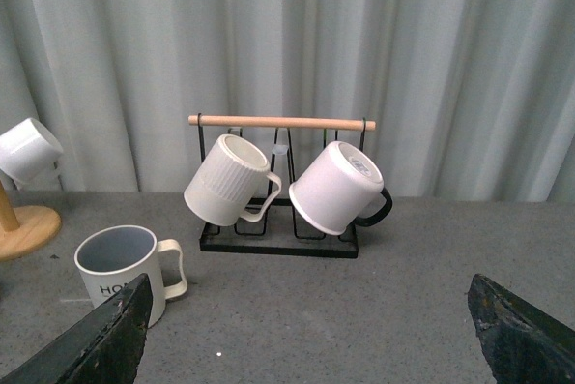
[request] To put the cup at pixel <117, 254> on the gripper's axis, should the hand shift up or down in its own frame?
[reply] down
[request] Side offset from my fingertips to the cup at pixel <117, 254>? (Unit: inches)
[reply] left by 7.4 inches
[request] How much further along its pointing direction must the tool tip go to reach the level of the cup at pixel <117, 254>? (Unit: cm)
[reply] 27.5 centimetres
